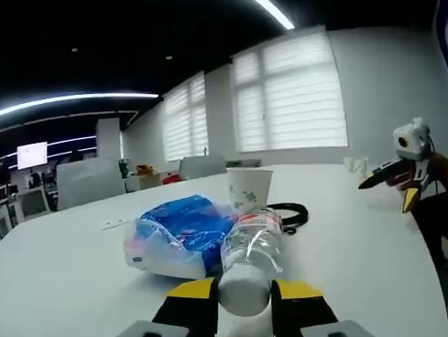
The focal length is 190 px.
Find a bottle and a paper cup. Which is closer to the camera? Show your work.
Bottle: at (257, 262), depth ~ 12.5 cm
Paper cup: at (249, 183), depth ~ 28.4 cm
Compare the depths: 12.5 < 28.4
Closer: bottle
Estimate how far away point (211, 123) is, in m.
3.276
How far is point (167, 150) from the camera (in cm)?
426.0
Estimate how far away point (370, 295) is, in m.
0.134
